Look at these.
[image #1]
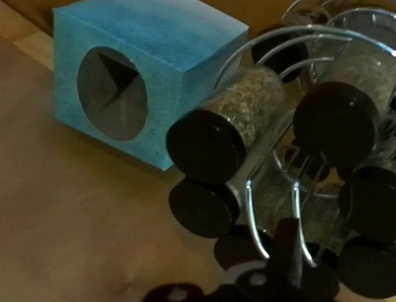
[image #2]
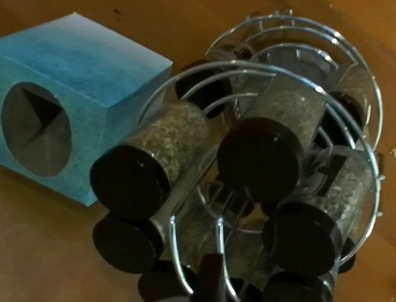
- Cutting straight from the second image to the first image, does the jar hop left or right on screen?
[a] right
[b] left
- [a] right
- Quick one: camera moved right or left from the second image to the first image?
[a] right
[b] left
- [b] left
